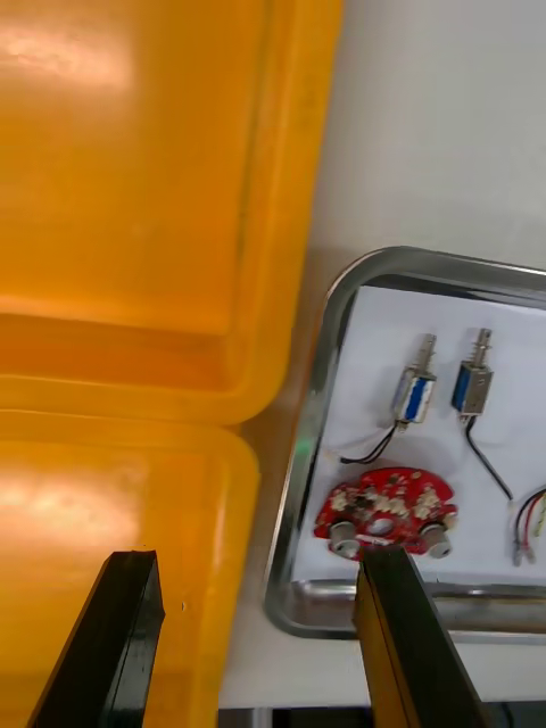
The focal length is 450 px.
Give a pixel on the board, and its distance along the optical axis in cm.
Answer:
(388, 518), 29.1 cm

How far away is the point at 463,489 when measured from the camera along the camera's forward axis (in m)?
0.30

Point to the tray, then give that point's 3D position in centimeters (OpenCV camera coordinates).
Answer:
[309, 456], at (2.8, 6.0, 25.9)

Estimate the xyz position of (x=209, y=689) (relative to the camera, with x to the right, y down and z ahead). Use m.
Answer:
(-0.029, 0.190, 0.249)

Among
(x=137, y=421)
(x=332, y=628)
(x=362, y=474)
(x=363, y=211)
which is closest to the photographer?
(x=137, y=421)

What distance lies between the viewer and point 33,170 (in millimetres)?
211

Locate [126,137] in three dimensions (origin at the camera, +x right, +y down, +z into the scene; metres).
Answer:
(-0.064, -0.103, 0.211)

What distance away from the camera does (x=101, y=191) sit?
21.7 cm

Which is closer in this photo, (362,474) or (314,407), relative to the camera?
(314,407)

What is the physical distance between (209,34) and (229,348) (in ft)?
0.48

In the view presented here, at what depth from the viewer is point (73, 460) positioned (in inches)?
10.35

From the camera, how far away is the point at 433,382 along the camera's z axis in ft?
0.89

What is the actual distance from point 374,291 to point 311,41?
12.8 cm

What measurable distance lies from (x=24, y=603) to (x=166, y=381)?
21.9cm

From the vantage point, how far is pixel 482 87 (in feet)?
0.73

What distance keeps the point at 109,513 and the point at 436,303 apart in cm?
23.4

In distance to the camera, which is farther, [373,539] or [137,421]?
[373,539]

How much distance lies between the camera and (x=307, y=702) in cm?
35.7

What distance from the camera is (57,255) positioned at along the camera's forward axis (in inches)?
8.84
